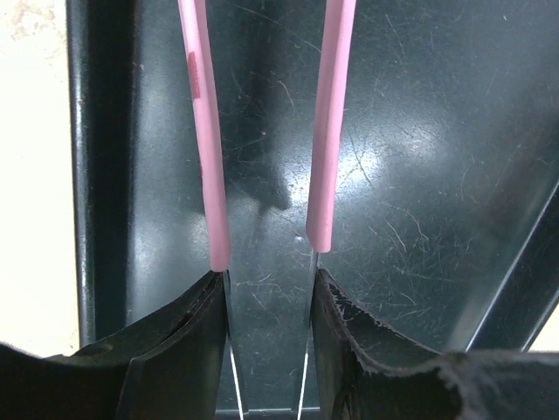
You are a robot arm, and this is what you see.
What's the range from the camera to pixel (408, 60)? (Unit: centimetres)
Roughly 15.3 centimetres from the viewpoint.

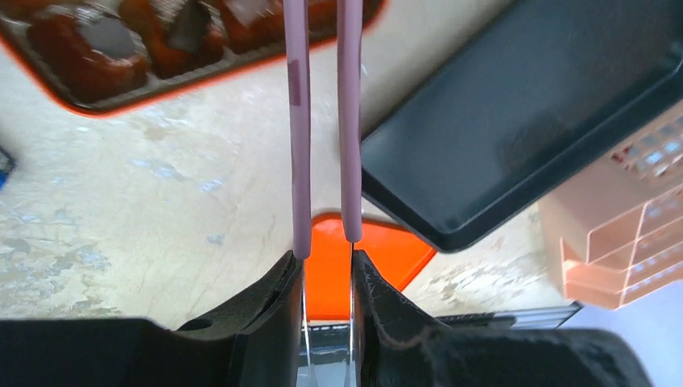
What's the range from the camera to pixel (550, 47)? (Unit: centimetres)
Roughly 30.0 centimetres from the viewpoint.

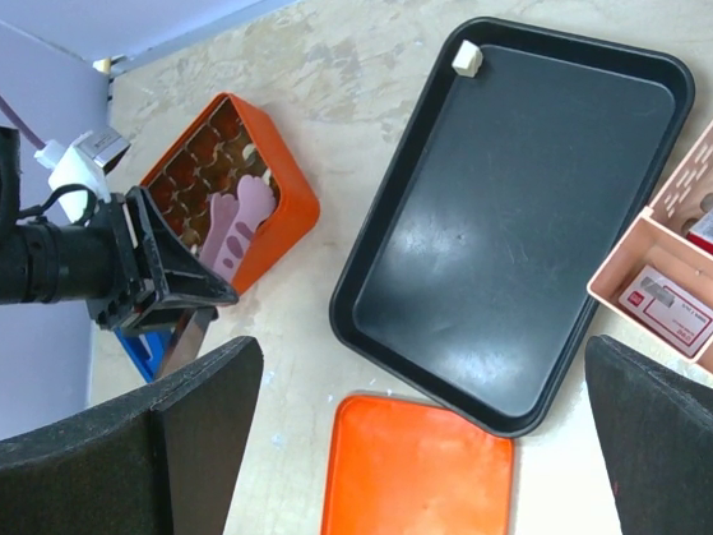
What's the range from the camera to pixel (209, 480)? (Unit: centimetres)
Roughly 11.7 centimetres from the viewpoint.

